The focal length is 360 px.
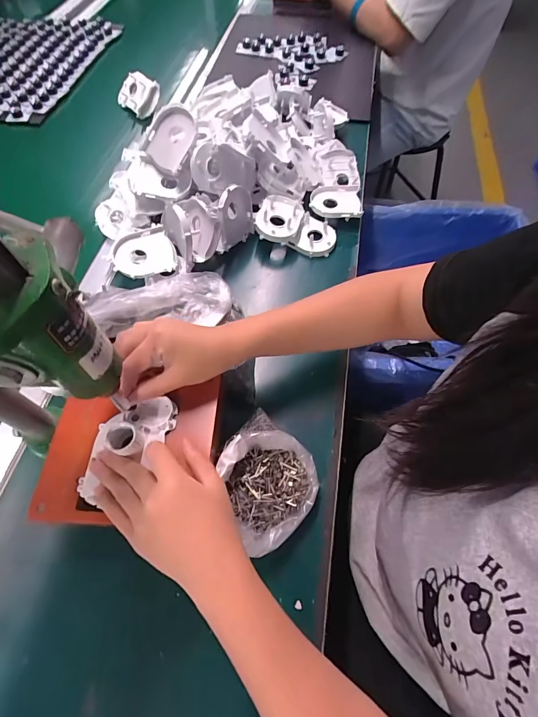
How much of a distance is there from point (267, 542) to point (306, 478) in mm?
71

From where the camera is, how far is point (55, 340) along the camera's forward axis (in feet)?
0.648

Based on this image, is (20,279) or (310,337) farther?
(310,337)

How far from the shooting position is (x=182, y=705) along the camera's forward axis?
0.296 meters

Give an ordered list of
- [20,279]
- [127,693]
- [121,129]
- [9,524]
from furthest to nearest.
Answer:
[121,129] → [9,524] → [127,693] → [20,279]

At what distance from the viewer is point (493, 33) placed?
0.838 meters

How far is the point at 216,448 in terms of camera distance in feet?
1.213

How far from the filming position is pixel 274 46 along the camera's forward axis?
799mm

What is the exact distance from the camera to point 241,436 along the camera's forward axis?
364 mm

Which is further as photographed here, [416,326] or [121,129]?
[121,129]

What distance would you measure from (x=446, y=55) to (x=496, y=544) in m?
1.035

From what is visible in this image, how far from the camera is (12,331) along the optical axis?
0.568 feet

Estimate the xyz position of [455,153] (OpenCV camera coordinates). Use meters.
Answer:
(0.583, -0.641, 1.129)

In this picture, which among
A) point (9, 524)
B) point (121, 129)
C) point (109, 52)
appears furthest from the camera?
point (109, 52)

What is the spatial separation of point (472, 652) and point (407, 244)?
30.39 inches

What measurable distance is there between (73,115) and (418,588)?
0.993 metres

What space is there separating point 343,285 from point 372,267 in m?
0.511

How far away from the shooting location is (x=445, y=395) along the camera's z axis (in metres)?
0.298

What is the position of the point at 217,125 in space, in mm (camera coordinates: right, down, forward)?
(-71, -324, 502)

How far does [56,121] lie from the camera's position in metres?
0.736

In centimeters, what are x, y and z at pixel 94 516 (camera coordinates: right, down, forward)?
(-14.9, 13.5, 30.9)

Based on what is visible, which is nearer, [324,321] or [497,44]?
[324,321]

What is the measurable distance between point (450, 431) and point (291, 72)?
826 mm
